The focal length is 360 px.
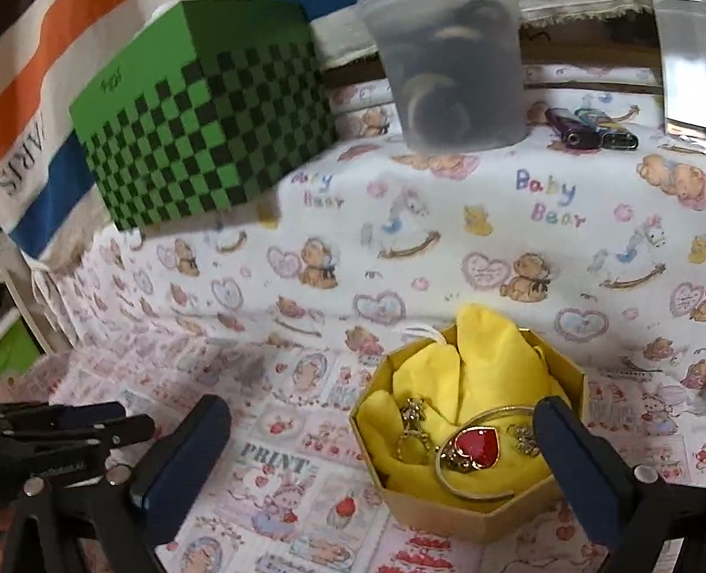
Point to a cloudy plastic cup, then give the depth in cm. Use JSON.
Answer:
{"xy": [444, 70], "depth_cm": 15.6}

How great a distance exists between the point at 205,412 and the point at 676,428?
249 millimetres

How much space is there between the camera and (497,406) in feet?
0.589

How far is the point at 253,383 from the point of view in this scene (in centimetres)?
27.7

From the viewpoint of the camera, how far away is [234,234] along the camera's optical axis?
0.248 metres

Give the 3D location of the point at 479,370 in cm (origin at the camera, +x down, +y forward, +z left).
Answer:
(5.0, 19.7, -7.4)

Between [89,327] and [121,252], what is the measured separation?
297 mm

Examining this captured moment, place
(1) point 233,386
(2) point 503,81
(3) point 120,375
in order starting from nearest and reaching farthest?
(2) point 503,81 → (1) point 233,386 → (3) point 120,375

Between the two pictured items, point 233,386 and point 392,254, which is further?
point 233,386

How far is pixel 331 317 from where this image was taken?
10.28 inches

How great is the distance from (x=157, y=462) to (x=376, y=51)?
0.285m

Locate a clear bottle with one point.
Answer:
[701,46]

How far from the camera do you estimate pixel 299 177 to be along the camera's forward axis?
212mm

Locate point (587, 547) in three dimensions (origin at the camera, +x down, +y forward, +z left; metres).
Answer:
(0.121, 0.105, -0.106)

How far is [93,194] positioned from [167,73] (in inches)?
9.53

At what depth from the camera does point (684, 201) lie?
0.380ft

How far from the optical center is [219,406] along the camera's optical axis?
0.101 metres

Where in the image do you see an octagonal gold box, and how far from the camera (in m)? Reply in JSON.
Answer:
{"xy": [462, 513], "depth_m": 0.116}

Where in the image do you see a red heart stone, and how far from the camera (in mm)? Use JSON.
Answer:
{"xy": [476, 446], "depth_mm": 164}

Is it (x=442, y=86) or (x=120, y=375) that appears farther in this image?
(x=120, y=375)

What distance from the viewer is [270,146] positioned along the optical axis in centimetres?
21.3
